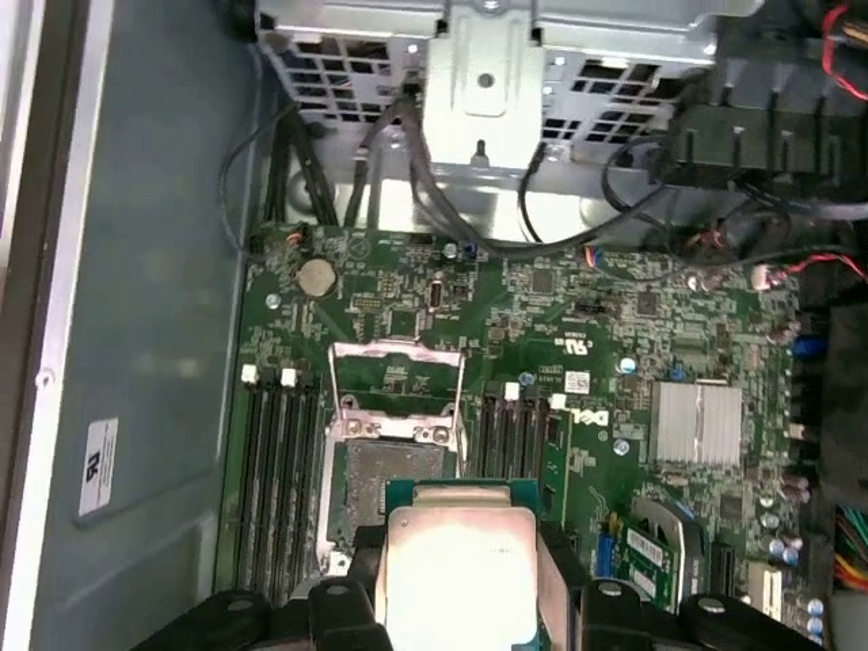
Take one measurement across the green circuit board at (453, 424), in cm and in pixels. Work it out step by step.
True span ~ 29.9 cm
Edges: (233, 409), (787, 449)
Apparent span = sqrt((787 - 233)**2 + (449 - 409)**2) = 555 px
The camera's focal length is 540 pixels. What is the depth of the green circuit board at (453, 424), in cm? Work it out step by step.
Depth = focal length * true span / apparent span = 540 * 29.9 / 555 = 29.1 cm
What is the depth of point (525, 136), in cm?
21.7
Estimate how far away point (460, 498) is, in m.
0.16
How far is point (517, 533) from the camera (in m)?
0.15
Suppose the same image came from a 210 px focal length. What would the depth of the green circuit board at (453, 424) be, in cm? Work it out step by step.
Depth = focal length * true span / apparent span = 210 * 29.9 / 555 = 11.3 cm
